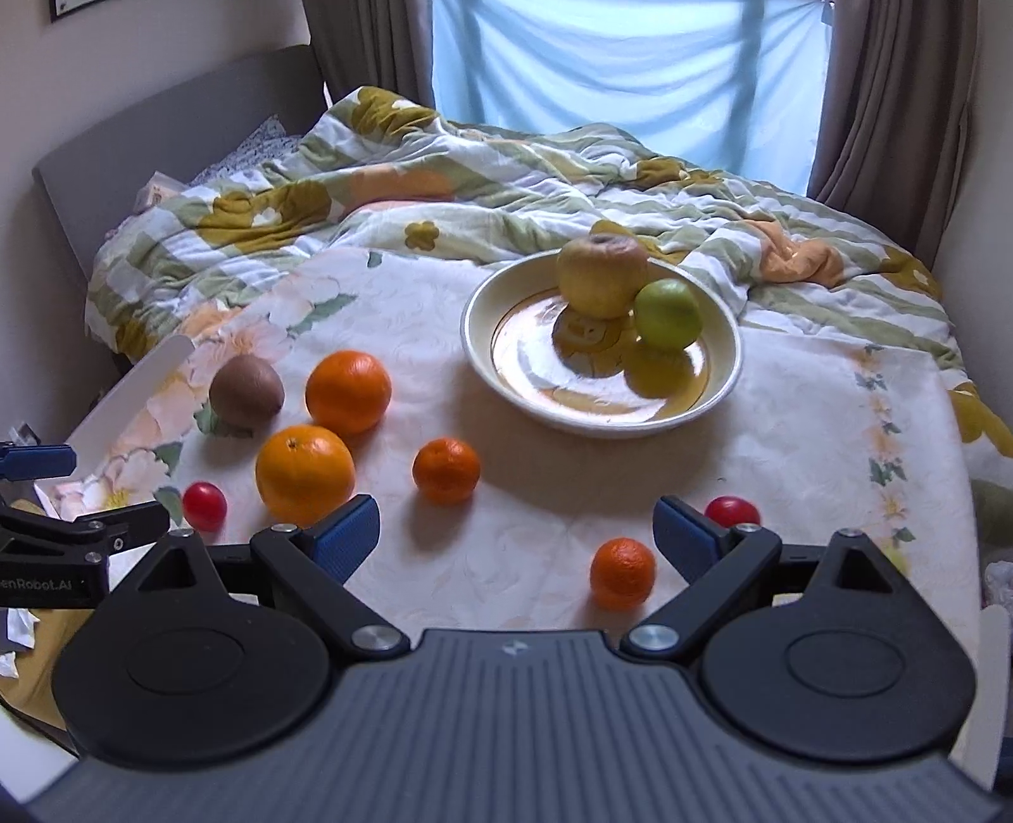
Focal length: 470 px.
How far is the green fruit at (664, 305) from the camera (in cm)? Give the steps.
Real size ≈ 5.0 cm
Endpoints: (658, 280), (675, 350)
Size in the image = √((675 − 658)² + (350 − 280)²) = 72 px
Distance from the camera = focal length × real size / size in the image = 470 × 5.0 / 72 = 32.6 cm
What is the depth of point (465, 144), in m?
0.890
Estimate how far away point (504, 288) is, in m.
0.360
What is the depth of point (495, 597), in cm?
21.8
